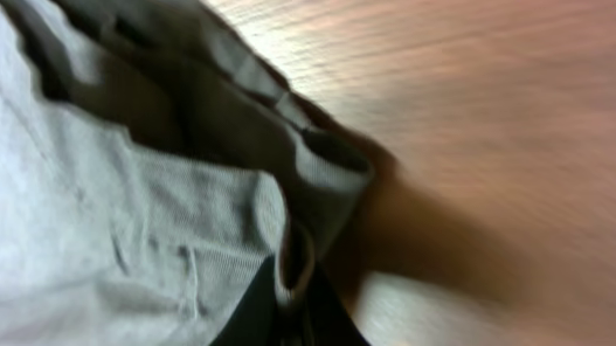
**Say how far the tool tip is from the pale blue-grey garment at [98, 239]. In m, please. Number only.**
0.103

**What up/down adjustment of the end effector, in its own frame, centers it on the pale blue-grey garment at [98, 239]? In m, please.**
0.035 down

